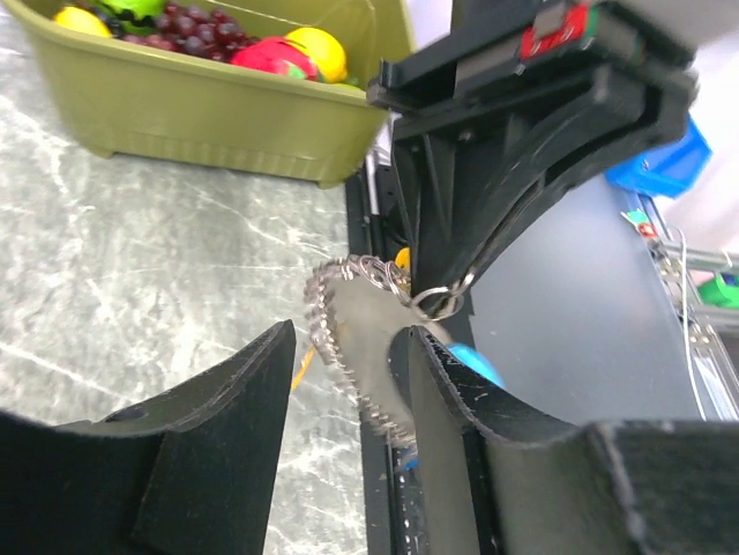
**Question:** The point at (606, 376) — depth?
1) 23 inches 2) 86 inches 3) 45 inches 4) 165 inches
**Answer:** 1) 23 inches

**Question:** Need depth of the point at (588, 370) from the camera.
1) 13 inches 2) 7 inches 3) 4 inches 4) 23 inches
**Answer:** 4) 23 inches

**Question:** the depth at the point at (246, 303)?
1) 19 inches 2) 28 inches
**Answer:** 1) 19 inches

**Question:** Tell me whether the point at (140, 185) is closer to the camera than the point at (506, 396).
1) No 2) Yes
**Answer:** 1) No

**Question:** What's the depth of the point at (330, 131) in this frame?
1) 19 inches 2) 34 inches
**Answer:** 1) 19 inches

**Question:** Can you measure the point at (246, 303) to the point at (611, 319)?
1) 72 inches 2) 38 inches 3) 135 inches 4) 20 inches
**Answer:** 4) 20 inches

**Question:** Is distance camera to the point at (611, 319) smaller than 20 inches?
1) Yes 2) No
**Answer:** 2) No

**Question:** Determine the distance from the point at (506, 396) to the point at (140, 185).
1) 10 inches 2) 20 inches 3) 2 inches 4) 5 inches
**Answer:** 2) 20 inches

